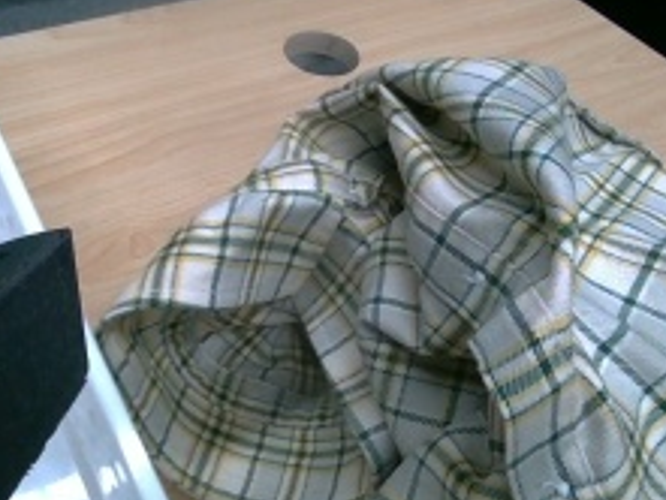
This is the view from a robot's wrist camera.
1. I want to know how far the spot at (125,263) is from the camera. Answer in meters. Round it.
Roughly 0.29m from the viewpoint.
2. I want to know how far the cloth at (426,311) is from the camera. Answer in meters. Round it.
Roughly 0.19m from the viewpoint.
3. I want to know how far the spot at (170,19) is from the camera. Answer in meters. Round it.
Roughly 0.41m from the viewpoint.
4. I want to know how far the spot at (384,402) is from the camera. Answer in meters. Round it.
Roughly 0.20m from the viewpoint.
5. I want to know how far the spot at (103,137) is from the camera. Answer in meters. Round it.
Roughly 0.34m from the viewpoint.
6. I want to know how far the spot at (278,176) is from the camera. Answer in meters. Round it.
Roughly 0.22m from the viewpoint.
